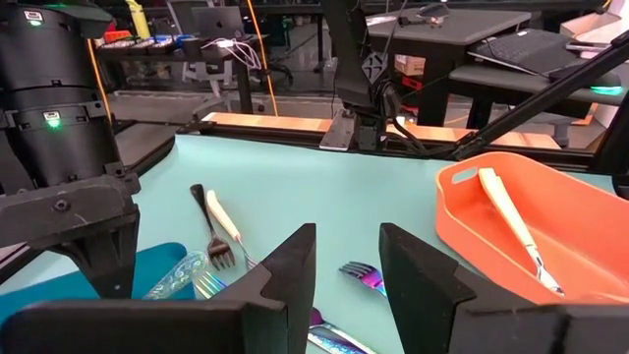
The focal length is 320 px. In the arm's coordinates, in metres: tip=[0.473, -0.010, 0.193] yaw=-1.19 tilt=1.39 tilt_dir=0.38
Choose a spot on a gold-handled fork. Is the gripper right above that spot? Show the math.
Gold-handled fork: pixel (516, 221)
Going straight down, the gripper lands: below the picture
Error right in the picture ≈ 0.208 m
Error up in the picture ≈ 0.196 m
Picture right, in the arm's axes = (cos(yaw), sin(yaw)) = (cos(-1.19), sin(-1.19)) = (0.372, -0.928)
Picture up, in the arm's axes = (-sin(yaw), cos(yaw)) = (0.928, 0.372)
Move = error right · picture right + error up · picture up = 0.208 · (0.372, -0.928) + 0.196 · (0.928, 0.372) = (0.259, -0.120) m
Target = tip + move = (0.473, -0.010) + (0.259, -0.120) = (0.732, -0.130) m
Length of the move = √(0.259² + (-0.120)²) = 0.285 m
Lined up (within 0.02 m)? 0.285 ≥ 0.02, so no
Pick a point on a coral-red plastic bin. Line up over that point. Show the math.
Coral-red plastic bin: pixel (472, 210)
Going straight down, the gripper lands: below the picture
Error right in the picture ≈ 0.189 m
Error up in the picture ≈ 0.254 m
Picture right, in the arm's axes = (cos(yaw), sin(yaw)) = (cos(-1.19), sin(-1.19)) = (0.372, -0.928)
Picture up, in the arm's axes = (-sin(yaw), cos(yaw)) = (0.928, 0.372)
Move = error right · picture right + error up · picture up = 0.189 · (0.372, -0.928) + 0.254 · (0.928, 0.372) = (0.306, -0.081) m
Target = tip + move = (0.473, -0.010) + (0.306, -0.081) = (0.779, -0.091) m
Length of the move = √(0.306² + (-0.081)²) = 0.317 m
Lined up already (within 0.02 m)? 0.317 ≥ 0.02, so no
